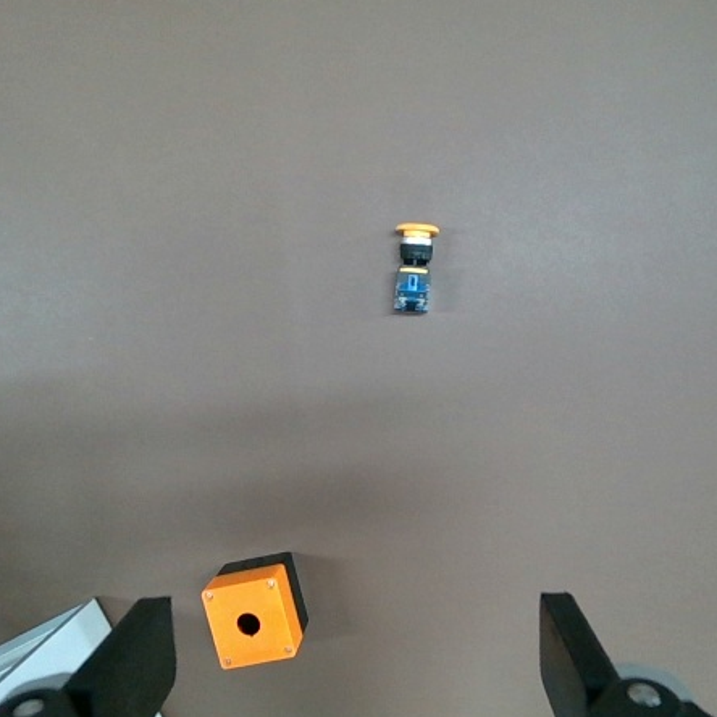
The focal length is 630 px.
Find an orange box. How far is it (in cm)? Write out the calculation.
Pixel: (255, 609)
Endpoints: (243, 560), (268, 660)
Span in pixels = √((268 − 243)² + (660 − 560)²) = 103 px
True span ≈ 9.6 cm
Distance from the camera = focal length × true span ÷ span in pixels = 630 × 9.6 ÷ 103 = 58.7 cm
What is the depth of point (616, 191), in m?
0.561
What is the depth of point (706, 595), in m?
0.598
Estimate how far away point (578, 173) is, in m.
0.562
